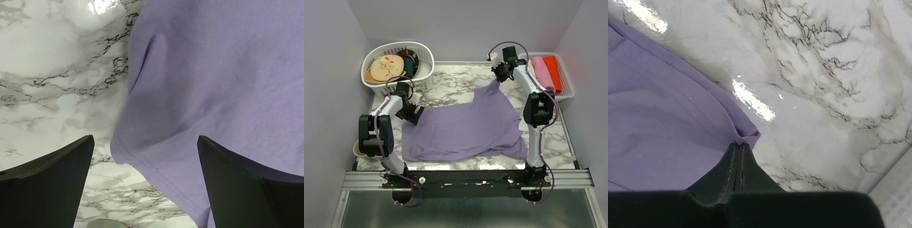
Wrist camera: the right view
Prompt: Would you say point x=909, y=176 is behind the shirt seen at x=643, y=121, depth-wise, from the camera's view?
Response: yes

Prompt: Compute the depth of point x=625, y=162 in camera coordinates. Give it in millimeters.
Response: approx. 216 mm

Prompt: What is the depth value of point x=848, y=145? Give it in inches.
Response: approx. 10.7 in

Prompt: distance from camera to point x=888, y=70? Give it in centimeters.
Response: approx. 25.8 cm

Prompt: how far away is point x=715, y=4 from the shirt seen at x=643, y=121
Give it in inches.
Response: approx. 4.7 in

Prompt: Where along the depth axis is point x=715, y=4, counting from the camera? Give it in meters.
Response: approx. 0.206 m

